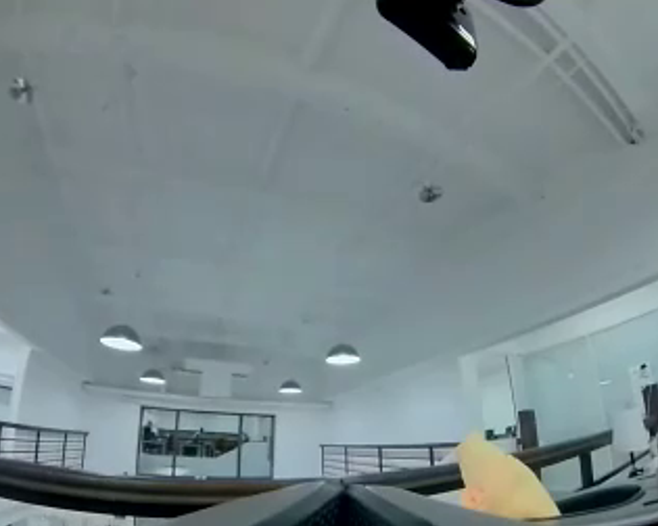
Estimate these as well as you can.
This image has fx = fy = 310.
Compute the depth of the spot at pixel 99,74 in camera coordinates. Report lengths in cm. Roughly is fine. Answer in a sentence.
The spot at pixel 99,74 is at a depth of 215 centimetres.

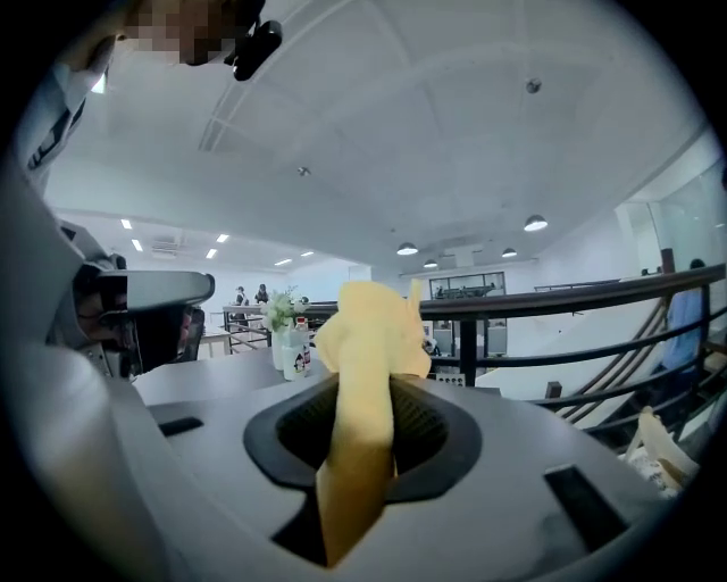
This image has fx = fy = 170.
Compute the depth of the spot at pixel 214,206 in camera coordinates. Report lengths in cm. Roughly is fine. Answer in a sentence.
The spot at pixel 214,206 is at a depth of 206 centimetres.

